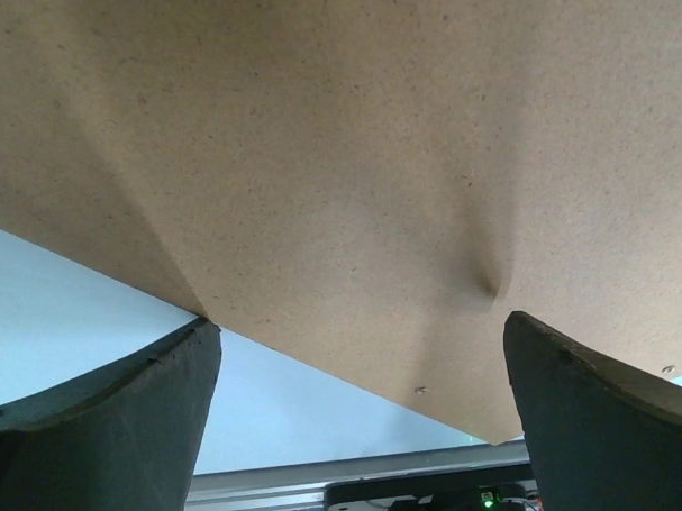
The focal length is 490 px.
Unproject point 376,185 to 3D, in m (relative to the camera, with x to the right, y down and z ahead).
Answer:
(0.009, -0.017, 0.116)

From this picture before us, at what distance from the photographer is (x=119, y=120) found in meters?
0.097

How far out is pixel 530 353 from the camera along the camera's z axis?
122 millimetres

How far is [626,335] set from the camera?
18.6 centimetres

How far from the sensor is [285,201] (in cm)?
11.7

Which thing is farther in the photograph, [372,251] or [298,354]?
[298,354]

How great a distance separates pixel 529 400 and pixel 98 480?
0.098m

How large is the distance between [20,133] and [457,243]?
0.104 m

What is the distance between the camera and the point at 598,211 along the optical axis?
0.130 metres

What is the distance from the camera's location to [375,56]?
0.301ft

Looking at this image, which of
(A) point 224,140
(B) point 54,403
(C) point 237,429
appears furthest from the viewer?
(C) point 237,429

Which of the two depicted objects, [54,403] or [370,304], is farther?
[370,304]

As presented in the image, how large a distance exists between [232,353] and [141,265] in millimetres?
51

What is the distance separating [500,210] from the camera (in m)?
0.126

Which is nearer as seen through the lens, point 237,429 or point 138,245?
point 138,245

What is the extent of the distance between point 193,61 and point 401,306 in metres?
0.096

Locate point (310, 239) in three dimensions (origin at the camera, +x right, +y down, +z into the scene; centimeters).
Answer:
(-0.8, -0.4, 12.8)

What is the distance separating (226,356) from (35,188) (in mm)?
83

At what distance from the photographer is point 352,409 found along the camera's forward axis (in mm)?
212

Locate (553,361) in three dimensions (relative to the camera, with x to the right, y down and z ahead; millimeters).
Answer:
(49, 24, 107)

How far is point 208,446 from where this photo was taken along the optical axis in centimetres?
22.7

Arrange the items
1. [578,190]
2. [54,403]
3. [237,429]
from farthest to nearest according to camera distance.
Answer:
[237,429] > [578,190] > [54,403]

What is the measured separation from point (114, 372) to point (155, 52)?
0.204 ft
